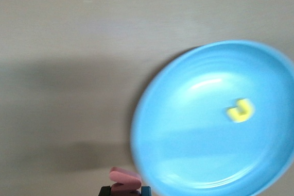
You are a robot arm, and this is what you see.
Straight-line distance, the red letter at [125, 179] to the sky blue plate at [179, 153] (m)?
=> Straight line: 0.113 m.
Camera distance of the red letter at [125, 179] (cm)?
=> I'd estimate 14.6 cm.
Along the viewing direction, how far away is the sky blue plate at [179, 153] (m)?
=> Somewhere near 0.243 m.
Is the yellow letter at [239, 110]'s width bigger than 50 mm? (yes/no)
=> no
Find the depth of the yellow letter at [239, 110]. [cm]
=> Somewhere near 22.9 cm.
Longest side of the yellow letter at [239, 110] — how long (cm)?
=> It's about 2.9 cm long.
